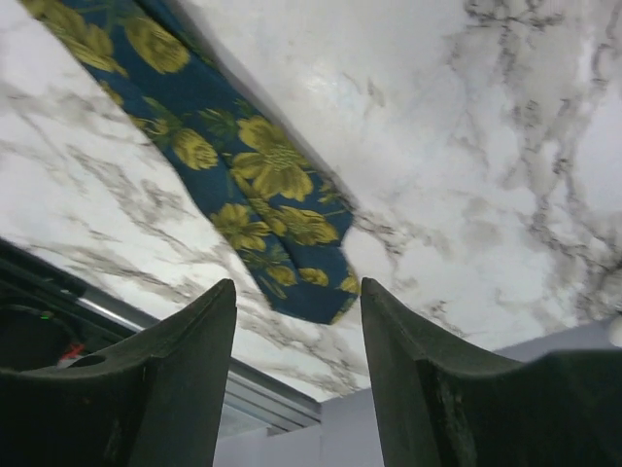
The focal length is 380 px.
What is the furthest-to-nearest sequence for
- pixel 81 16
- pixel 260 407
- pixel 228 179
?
pixel 260 407, pixel 228 179, pixel 81 16

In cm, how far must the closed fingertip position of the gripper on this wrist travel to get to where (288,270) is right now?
11.3

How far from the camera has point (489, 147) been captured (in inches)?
7.34

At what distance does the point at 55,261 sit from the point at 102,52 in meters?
0.181

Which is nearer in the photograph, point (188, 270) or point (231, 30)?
point (231, 30)

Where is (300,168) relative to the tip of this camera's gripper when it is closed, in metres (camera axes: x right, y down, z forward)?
(-0.001, -0.055, 0.052)

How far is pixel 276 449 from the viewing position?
1.556ft

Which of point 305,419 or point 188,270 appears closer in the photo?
point 188,270

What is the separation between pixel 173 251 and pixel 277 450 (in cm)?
33.5

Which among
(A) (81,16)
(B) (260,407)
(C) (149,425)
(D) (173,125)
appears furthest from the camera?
(B) (260,407)

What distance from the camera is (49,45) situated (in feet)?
0.546

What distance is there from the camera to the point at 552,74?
0.524 feet

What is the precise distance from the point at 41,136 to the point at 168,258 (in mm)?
105

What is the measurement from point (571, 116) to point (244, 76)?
150mm

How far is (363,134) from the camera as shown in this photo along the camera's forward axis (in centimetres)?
18.7

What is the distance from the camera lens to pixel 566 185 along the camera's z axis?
19.9cm

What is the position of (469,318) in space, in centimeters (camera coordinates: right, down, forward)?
(12.0, 6.4, 29.2)

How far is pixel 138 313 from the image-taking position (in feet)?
1.067

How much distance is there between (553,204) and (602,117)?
0.052m

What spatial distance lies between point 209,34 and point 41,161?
130 millimetres

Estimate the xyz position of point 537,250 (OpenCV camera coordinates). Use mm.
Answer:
(139, 9, 235)

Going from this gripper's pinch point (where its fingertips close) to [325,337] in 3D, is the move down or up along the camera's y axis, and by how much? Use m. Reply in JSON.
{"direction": "down", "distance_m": 0.067}

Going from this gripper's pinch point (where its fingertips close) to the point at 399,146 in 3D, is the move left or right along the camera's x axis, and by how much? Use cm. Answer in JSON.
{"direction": "right", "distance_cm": 4.9}

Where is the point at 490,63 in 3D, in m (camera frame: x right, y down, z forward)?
(0.074, -0.072, 0.159)

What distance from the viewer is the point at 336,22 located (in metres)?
0.152

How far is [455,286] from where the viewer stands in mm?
266
